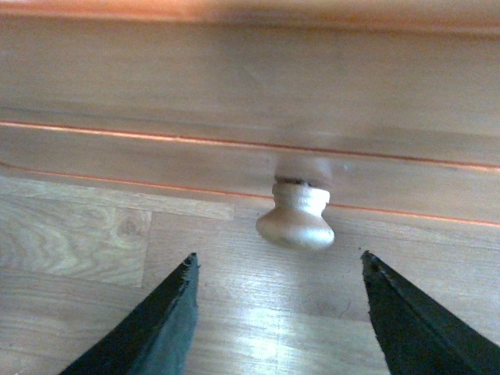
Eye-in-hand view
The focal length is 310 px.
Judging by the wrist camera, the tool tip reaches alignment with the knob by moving up.
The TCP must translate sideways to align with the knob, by 5 mm to the right.
